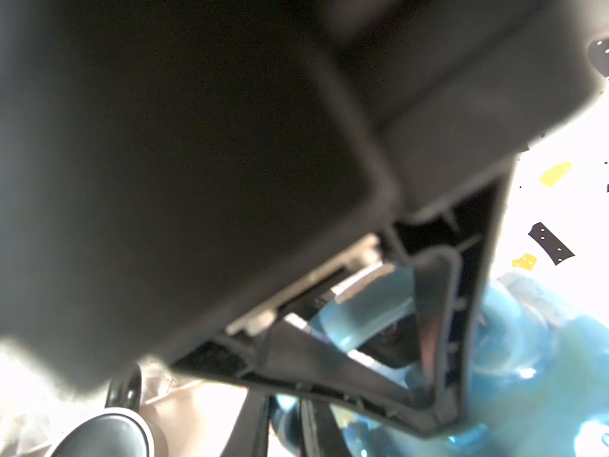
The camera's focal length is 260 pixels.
closest to cam between pixel (531, 234) and pixel (19, 390)?
pixel (19, 390)

Of pixel (111, 417) and pixel (334, 399), which is a longer way from the camera?
pixel (111, 417)

Next: pixel (332, 436) or pixel (63, 413), which is closer to the camera?
pixel (332, 436)

Range to pixel (64, 427)? [centimeters] Round it.
26

how far apart pixel (111, 417) and pixel (63, 413)
[centimeters] Round it.
13

